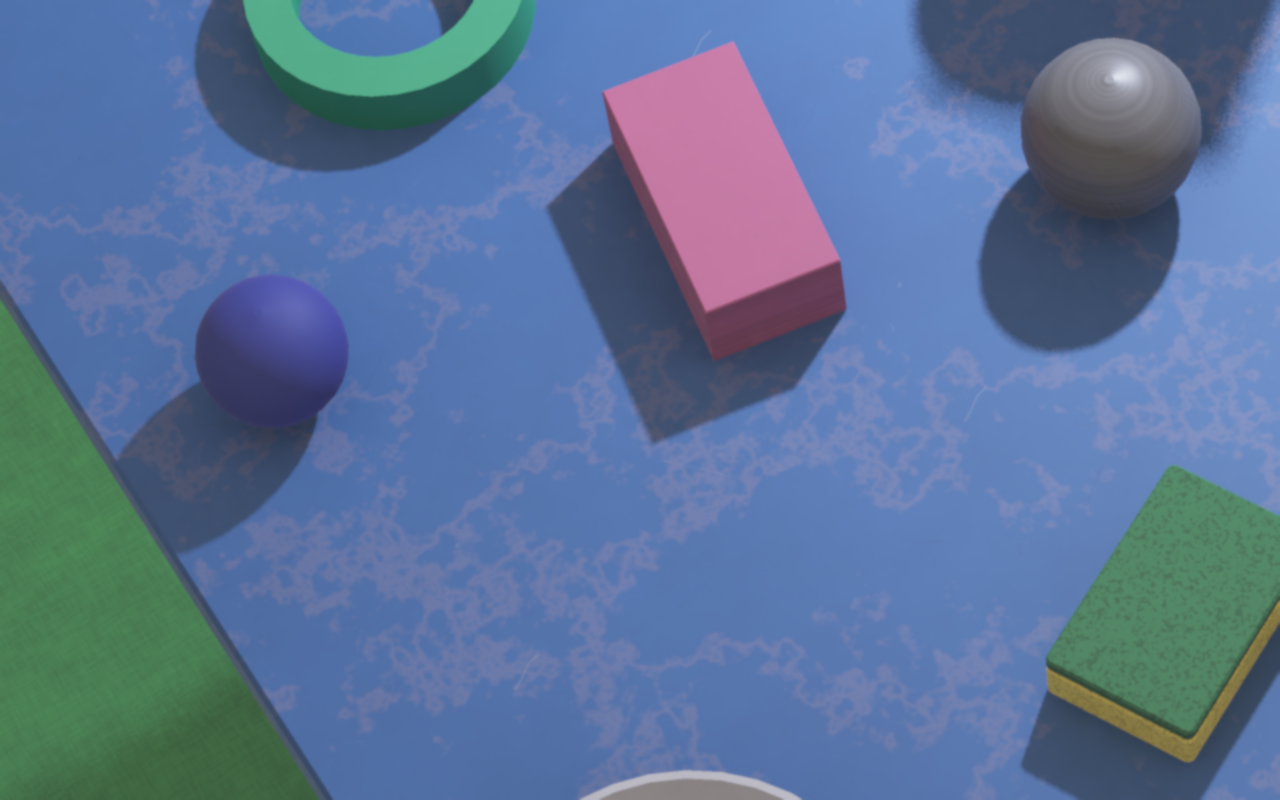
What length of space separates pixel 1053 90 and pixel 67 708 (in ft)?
3.208

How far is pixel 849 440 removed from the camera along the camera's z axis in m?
1.636

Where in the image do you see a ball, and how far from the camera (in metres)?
(271, 351), 1.619 metres

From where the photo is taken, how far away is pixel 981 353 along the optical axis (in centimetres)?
164.8

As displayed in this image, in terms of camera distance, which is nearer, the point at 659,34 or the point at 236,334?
the point at 236,334

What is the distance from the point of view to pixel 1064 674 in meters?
1.555

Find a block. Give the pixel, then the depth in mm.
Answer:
(725, 201), 1649 mm

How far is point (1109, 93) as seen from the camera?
1619 mm

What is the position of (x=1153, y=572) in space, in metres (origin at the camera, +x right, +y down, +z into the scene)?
(0.180, 0.061, 1.568)

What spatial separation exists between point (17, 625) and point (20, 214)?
0.780 meters

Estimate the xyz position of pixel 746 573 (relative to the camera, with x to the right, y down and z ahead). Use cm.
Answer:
(3.8, 6.3, 161.3)

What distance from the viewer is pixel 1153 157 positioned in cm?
162.1

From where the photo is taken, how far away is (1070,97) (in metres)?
1.623

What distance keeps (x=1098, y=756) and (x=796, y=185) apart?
9.61 inches

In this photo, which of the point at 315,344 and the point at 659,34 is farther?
the point at 659,34

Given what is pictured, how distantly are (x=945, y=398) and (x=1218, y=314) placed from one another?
10.6 centimetres

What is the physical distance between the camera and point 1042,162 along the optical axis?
1.635m

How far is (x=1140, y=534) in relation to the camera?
1576 millimetres
